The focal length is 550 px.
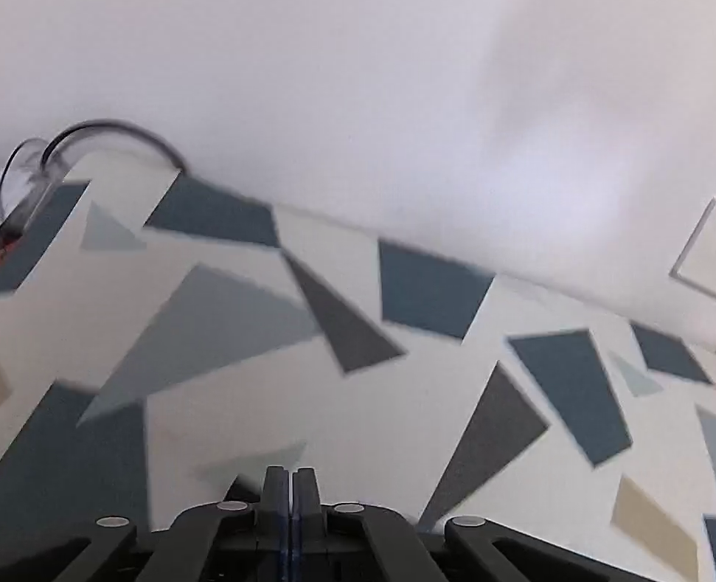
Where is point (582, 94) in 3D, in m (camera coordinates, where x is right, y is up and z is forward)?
(0.190, 0.166, 0.416)

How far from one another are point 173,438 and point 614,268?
0.43 metres

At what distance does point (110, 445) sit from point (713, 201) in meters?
0.54

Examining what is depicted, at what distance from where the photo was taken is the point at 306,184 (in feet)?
1.56

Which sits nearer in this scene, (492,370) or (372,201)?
(492,370)

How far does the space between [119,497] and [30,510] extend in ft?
0.15

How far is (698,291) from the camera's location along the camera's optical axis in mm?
506

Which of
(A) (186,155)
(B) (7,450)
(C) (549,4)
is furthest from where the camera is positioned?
(A) (186,155)

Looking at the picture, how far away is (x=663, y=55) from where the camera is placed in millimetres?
385

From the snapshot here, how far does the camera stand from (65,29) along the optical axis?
39.3 cm

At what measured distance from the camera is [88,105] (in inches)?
17.02

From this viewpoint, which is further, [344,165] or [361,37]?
[344,165]

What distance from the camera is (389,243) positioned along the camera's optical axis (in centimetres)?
48.6

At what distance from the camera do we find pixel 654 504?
32.8 centimetres

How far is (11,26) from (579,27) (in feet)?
1.58

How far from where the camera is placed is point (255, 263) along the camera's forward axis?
1.332ft

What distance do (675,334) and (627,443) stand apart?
0.24m

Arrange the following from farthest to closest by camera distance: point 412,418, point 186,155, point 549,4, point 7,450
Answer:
point 186,155, point 549,4, point 412,418, point 7,450

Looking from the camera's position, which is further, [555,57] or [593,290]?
[593,290]

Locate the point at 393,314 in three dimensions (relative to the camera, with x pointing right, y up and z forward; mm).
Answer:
(26, -17, 405)

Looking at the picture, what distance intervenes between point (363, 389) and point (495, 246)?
8.97 inches

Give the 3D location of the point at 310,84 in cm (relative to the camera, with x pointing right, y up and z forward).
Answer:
(-3.5, 16.9, 42.8)

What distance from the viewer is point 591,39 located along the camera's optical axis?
1.273 feet
